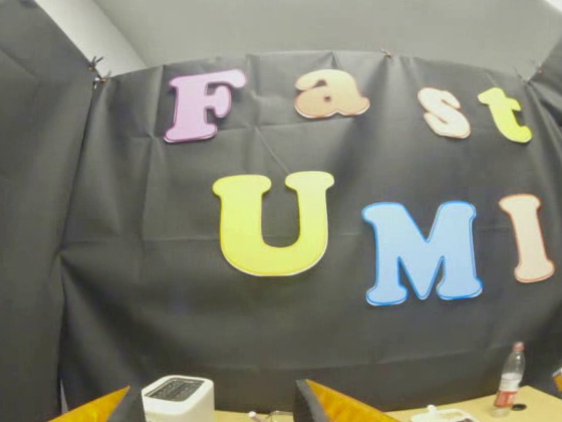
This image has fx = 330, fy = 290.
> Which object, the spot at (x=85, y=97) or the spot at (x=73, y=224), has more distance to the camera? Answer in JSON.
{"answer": "spot at (x=85, y=97)"}
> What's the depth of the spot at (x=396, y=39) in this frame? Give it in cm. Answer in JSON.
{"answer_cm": 218.1}
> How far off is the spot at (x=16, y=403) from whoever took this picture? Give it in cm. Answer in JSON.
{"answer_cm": 48.0}
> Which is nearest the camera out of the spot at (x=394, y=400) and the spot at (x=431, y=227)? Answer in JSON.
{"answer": "spot at (x=394, y=400)"}
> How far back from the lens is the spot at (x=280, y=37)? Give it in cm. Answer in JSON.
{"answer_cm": 231.7}
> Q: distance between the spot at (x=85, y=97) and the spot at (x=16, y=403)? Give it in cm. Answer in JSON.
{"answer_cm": 131.3}
